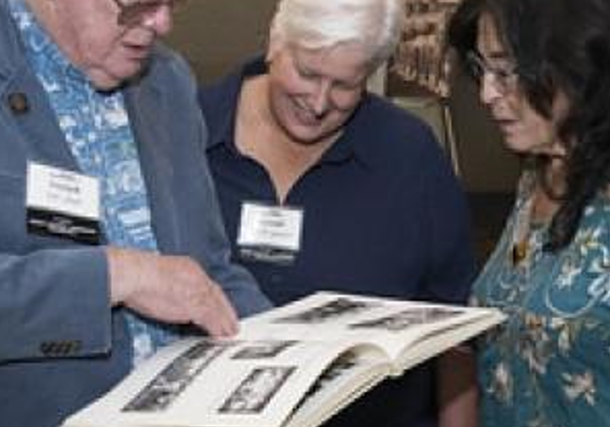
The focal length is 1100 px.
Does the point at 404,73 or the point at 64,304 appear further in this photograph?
the point at 404,73

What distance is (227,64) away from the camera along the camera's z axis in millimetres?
9053

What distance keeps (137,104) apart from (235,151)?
0.47 meters

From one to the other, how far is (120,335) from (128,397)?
13cm

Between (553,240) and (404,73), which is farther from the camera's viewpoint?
(404,73)

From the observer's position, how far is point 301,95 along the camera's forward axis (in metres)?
1.80

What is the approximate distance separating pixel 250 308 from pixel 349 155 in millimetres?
414

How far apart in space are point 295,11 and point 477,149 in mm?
7441

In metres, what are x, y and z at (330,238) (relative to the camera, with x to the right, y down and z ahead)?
(0.04, 0.04, 1.81)

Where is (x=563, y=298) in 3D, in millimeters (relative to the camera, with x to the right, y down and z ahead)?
(330, 108, 1389)

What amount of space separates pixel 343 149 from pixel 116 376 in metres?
0.70

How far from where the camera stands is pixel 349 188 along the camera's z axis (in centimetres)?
183

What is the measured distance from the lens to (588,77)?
1.40 m

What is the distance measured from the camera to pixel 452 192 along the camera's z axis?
188cm

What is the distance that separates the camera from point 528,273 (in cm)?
149

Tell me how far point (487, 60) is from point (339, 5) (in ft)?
1.17

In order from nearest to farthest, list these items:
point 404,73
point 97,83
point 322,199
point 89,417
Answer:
point 89,417 < point 97,83 < point 322,199 < point 404,73

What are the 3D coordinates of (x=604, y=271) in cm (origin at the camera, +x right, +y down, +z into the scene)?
(37, 7, 136)

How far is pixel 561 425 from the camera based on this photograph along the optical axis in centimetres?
142

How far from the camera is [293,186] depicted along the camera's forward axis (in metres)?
1.83

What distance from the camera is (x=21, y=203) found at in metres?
1.20

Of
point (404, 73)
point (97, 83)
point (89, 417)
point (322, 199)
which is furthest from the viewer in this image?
point (404, 73)
